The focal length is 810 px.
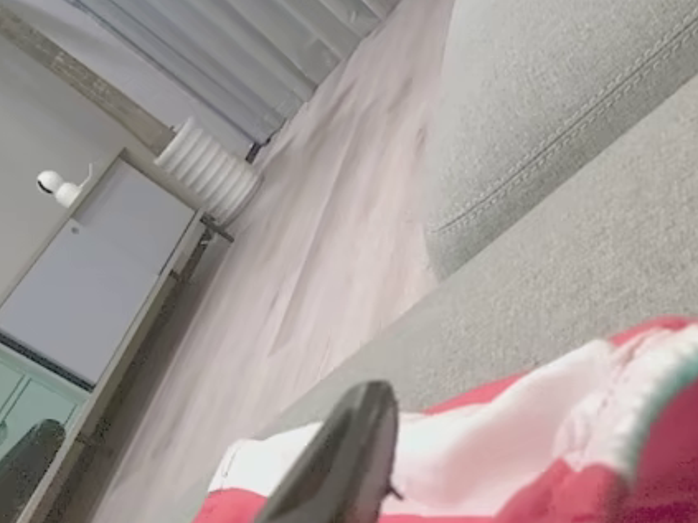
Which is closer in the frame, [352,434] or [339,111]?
[352,434]

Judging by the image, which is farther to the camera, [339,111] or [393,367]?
[339,111]

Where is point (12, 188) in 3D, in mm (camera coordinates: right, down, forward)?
(-1137, -240, 3193)

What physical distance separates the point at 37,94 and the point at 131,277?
42.22 inches

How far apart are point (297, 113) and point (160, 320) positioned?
4.088 feet

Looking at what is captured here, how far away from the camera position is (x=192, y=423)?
2120 millimetres

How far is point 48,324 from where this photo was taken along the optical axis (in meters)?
2.575

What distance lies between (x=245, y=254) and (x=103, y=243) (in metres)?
0.433

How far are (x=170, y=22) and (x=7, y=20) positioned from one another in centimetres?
78.3

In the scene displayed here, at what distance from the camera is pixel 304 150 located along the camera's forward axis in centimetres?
326.1

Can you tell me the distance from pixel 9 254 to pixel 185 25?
152.1 centimetres

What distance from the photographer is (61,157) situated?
341.0 cm

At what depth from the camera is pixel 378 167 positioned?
222.1 centimetres

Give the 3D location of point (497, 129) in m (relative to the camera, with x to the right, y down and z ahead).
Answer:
(0.091, -0.081, 0.501)

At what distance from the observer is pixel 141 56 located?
4155 mm

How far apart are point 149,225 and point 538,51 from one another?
2663 millimetres

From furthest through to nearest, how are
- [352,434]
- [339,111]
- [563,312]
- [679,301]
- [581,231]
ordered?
[339,111], [581,231], [563,312], [679,301], [352,434]

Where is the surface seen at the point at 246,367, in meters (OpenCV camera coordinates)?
(-0.236, 0.254, 2.032)

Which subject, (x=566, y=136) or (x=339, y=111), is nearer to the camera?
(x=566, y=136)

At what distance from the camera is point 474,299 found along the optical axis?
0.301 metres

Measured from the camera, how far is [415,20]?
3151mm

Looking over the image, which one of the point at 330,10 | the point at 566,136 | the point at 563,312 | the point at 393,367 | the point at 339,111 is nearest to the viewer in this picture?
the point at 563,312

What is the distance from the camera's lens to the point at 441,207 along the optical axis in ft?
1.754
